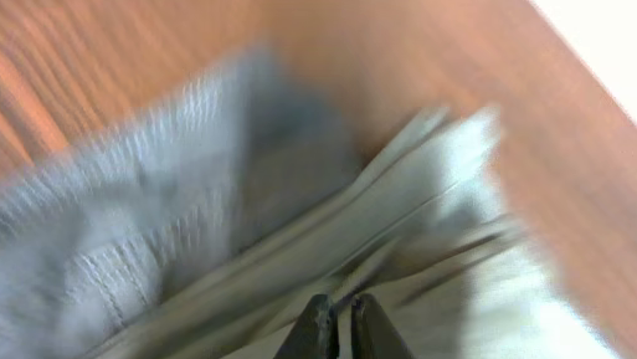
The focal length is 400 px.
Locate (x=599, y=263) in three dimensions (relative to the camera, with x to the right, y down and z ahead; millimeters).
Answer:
(186, 56, 255)

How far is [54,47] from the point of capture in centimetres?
17.7

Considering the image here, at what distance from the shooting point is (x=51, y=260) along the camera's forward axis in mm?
151

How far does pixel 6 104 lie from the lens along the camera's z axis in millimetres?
163

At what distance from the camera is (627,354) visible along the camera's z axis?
0.240 meters

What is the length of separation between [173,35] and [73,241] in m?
0.104

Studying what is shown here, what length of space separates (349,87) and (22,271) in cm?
16.7

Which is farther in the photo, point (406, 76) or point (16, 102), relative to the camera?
point (406, 76)

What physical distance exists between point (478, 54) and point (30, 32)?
25.7 centimetres

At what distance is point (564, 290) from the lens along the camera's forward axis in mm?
237

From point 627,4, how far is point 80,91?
370 millimetres

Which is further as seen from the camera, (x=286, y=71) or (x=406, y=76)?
(x=406, y=76)

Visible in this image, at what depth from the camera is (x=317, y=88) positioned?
21.8 cm

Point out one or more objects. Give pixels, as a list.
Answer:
- folded khaki layers (442, 208)

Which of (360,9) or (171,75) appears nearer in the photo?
(171,75)

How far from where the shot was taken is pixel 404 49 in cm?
25.1

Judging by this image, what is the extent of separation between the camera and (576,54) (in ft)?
1.052

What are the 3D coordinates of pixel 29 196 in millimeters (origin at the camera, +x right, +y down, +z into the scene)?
(-107, 6, 156)
